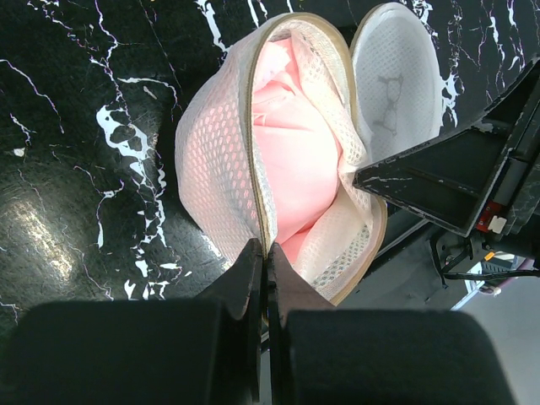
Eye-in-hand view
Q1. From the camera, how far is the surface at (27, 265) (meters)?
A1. About 0.218 m.

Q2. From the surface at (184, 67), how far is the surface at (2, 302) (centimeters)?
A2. About 20.3 cm.

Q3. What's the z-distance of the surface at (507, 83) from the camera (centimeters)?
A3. About 39.5 cm.

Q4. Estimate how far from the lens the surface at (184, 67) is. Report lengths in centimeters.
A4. About 24.0 cm.

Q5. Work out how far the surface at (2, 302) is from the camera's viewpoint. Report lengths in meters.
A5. About 0.215 m.

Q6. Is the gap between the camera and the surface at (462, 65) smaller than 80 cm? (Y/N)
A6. Y.

